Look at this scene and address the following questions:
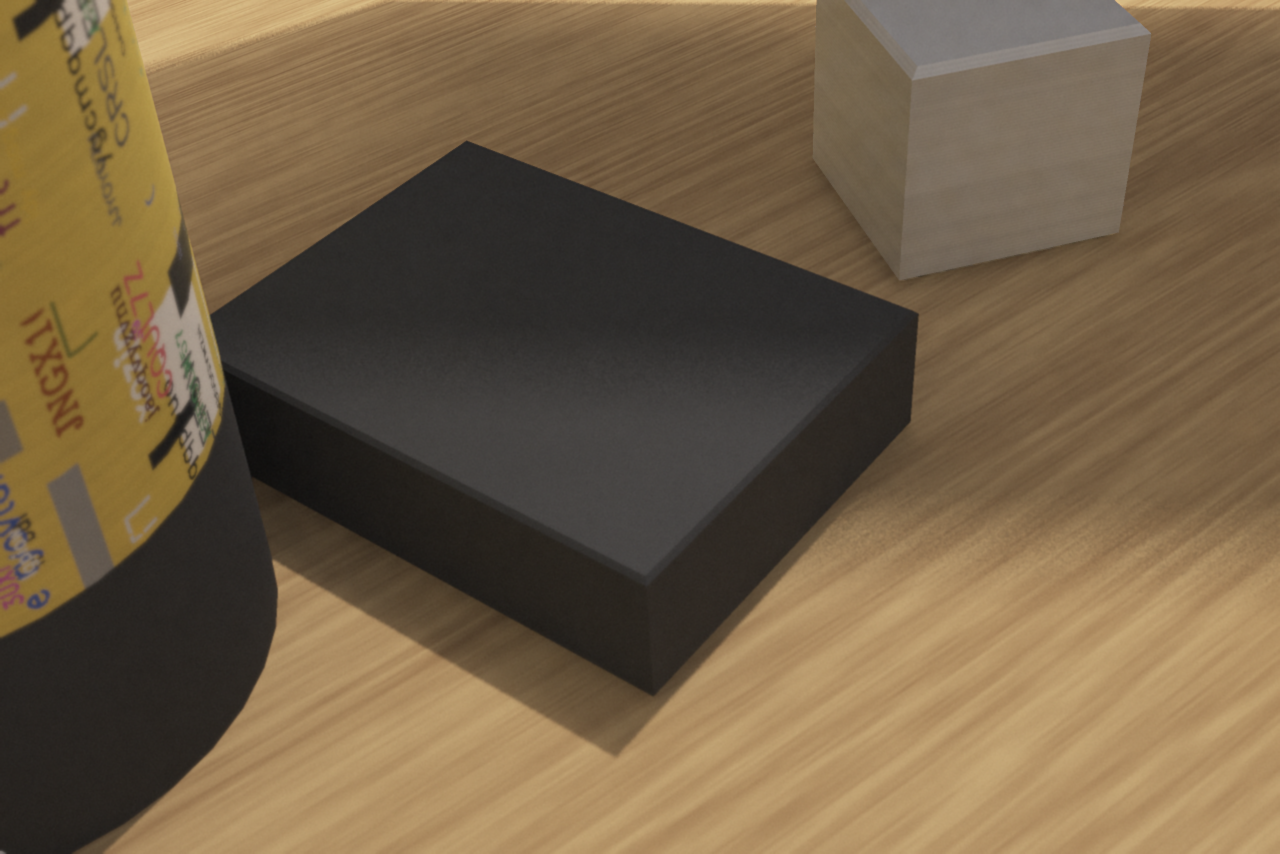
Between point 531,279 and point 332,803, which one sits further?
point 531,279

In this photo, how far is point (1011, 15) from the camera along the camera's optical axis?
0.960 feet

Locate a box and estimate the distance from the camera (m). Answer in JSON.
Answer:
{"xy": [564, 401], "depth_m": 0.252}

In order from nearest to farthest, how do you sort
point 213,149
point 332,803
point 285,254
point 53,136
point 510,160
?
point 53,136 < point 332,803 < point 510,160 < point 285,254 < point 213,149

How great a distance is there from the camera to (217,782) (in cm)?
23.2

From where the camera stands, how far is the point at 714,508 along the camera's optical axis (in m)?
0.23

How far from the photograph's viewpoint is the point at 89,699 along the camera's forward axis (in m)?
0.21

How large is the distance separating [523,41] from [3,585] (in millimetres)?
219

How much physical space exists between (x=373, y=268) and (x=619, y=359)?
0.05 metres

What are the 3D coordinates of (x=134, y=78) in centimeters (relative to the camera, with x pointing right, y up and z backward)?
(-5.7, 4.0, -19.6)

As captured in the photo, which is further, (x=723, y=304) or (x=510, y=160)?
(x=510, y=160)

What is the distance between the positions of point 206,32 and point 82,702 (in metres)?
0.22

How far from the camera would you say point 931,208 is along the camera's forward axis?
0.30 meters

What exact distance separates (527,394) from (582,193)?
2.10 inches

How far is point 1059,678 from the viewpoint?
239mm

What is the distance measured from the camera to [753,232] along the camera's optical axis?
32.3cm

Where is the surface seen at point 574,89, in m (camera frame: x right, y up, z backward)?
(-0.014, 0.072, -0.366)

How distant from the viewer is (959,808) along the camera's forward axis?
22.3 centimetres
